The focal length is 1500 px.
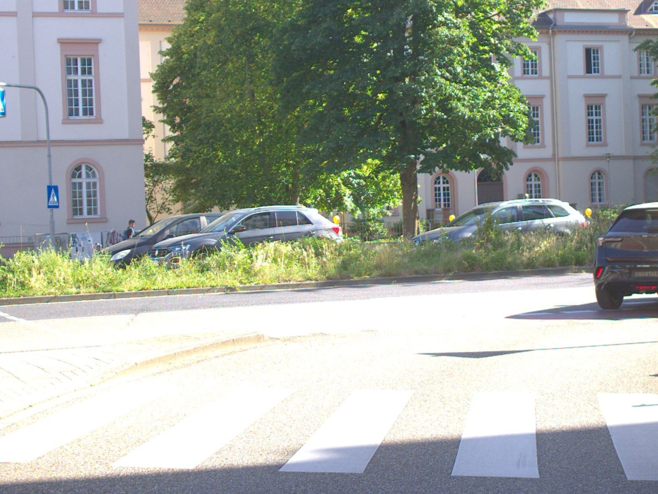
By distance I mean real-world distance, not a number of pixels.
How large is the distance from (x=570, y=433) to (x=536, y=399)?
1800 millimetres

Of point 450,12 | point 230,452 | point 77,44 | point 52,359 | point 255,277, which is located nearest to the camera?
point 230,452

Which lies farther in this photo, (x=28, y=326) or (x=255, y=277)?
(x=255, y=277)

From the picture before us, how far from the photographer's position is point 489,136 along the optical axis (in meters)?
49.9

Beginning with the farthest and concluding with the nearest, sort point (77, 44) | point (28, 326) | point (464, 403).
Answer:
point (77, 44) > point (28, 326) > point (464, 403)

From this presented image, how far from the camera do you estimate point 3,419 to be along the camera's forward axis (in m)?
11.0

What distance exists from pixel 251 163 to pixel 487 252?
2818 cm

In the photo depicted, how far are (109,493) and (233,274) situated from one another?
65.7 feet

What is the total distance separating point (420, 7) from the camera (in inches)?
1940

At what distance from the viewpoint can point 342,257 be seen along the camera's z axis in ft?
95.9

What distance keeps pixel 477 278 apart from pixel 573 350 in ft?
44.1

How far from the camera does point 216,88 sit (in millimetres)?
68266

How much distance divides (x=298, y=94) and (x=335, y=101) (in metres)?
2.51

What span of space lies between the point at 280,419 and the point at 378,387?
7.02 feet

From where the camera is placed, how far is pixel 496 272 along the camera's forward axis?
30.2 metres

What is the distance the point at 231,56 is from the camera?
56552mm

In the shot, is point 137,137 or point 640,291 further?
point 137,137

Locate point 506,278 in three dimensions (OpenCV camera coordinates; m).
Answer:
(3.57, 0.62, 30.11)

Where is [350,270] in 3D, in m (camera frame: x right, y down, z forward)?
(0.42, 0.45, 29.01)

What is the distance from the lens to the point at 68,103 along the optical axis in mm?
57275

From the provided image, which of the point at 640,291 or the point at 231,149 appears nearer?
the point at 640,291

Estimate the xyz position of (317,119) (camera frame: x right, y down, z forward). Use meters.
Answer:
(-0.45, -4.92, 58.03)

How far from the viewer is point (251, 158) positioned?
57.9 metres
